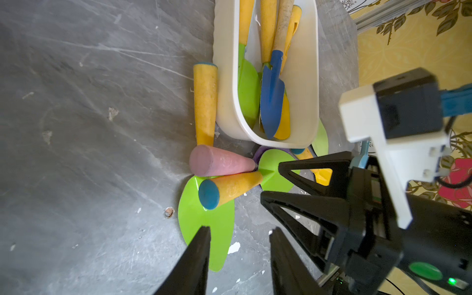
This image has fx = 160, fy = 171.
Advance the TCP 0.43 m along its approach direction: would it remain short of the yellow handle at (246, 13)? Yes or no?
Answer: No.
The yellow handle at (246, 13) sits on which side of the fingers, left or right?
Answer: right
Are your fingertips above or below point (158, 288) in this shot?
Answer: Above.
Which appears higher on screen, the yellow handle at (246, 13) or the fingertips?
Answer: The yellow handle at (246, 13).
